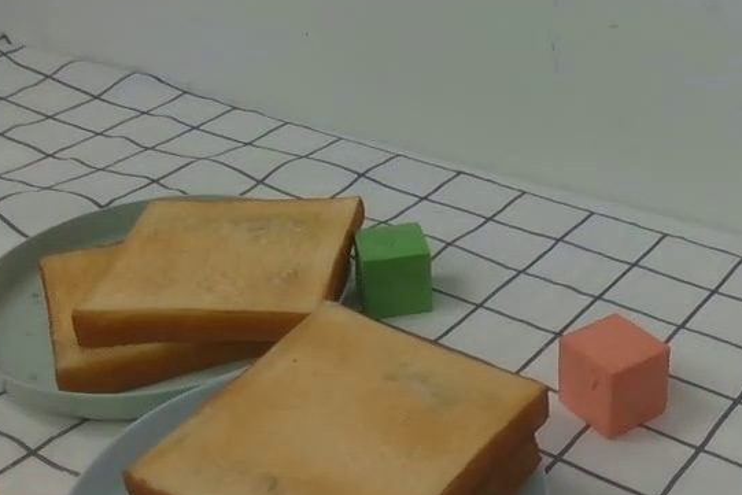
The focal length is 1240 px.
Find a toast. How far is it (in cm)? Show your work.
Position in the image: (228, 266)
Edges: (108, 274), (346, 269)
Size in the image = sqrt((346 - 108)^2 + (274 - 269)^2) = 238 px
Real size ≈ 11.7 cm
Depth = focal length * real size / size in the image = 1240 * 11.7 / 238 = 61.0 cm
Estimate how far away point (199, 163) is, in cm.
79.7
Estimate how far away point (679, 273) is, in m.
0.671
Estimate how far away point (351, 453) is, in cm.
46.7
